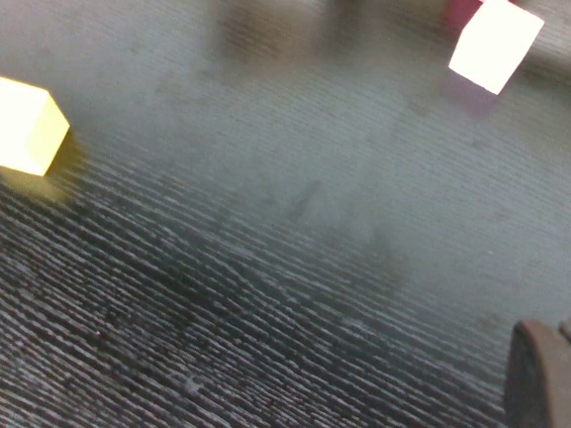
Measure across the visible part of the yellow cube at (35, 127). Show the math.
Actual size ≈ 4.9 cm
Edge pixels: (35, 85), (35, 174)
Size in the image = 174 - 85 = 89 px
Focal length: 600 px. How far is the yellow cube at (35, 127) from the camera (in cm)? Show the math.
Distance from the camera = focal length · actual size / size in the image = 600 · 4.9 / 89 = 33.0 cm
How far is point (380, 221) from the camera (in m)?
0.34
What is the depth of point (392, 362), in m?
0.31
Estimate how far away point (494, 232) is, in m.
0.35
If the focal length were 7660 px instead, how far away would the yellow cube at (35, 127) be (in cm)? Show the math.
Distance from the camera = focal length · actual size / size in the image = 7660 · 4.9 / 89 = 421.7 cm
